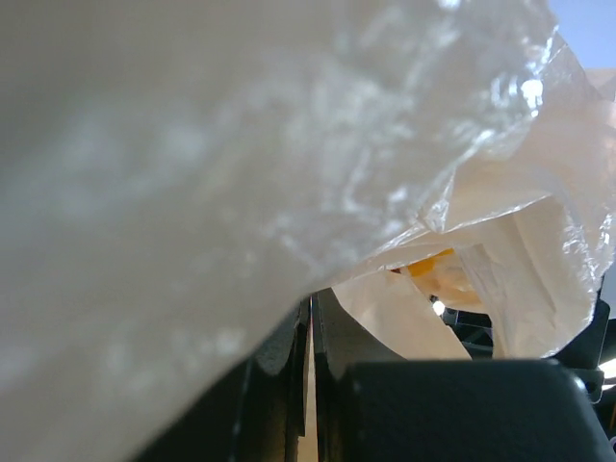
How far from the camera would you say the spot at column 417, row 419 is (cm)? 2.3 centimeters.
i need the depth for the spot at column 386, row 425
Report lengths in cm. It's about 2.3 centimeters away.
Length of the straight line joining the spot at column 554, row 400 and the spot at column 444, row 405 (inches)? Roughly 0.3 inches in a straight line.
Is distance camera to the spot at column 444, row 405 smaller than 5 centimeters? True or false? True.
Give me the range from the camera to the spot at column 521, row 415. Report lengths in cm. Around 2.3 centimeters.
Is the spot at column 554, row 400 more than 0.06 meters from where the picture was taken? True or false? False.
